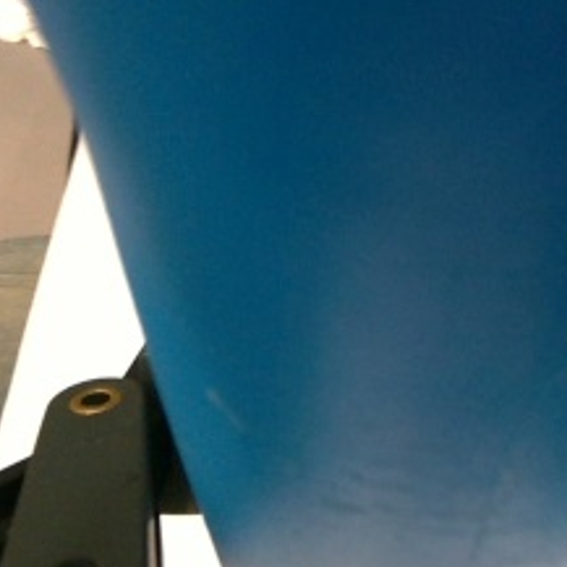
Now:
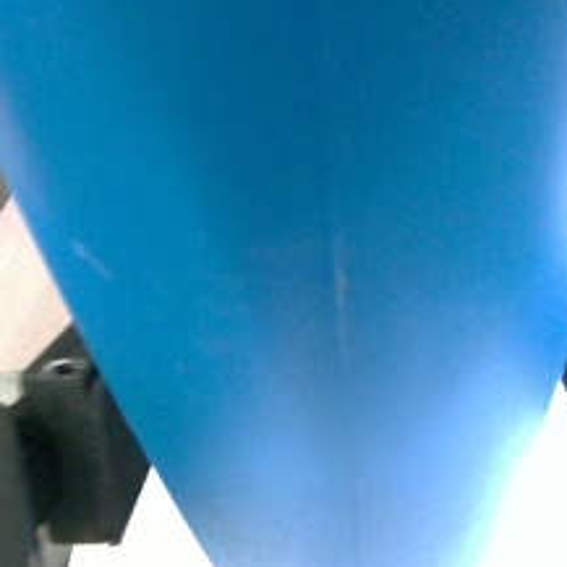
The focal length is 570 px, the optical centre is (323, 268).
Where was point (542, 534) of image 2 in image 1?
hidden
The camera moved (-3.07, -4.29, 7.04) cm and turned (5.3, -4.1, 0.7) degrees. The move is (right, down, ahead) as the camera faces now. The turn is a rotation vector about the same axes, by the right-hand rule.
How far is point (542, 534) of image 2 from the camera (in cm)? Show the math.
Same point in image 1: hidden, so can't triangulate
Estimated depth ≈ 19.6 cm
